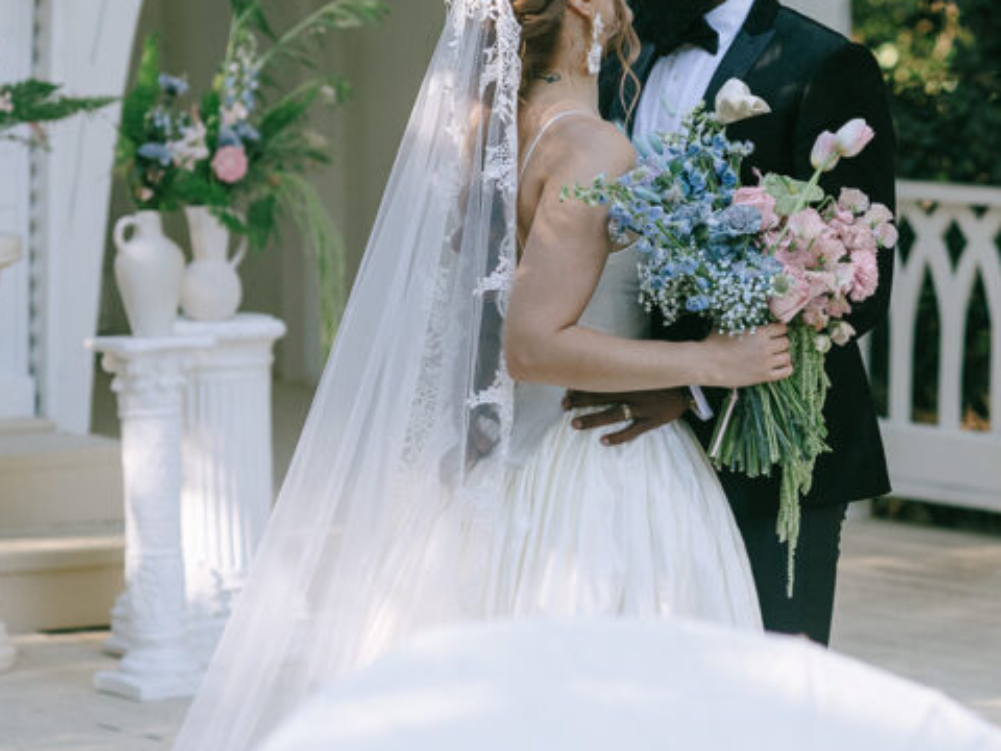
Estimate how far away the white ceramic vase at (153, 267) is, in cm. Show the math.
Endpoints: (148, 211), (148, 338)
True size: about 31.3 cm
Size in the image = 338 - 211 = 127 px
Focal length: about 2720 px
Depth = focal length * true size / size in the image = 2720 * 31.3 / 127 = 670.4 cm
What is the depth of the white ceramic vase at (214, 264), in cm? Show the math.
Endpoints: (205, 207), (203, 323)
True size: about 28.8 cm
Size in the image = sqrt((205 - 203)^2 + (323 - 207)^2) = 116 px
Depth = focal length * true size / size in the image = 2720 * 28.8 / 116 = 675.3 cm
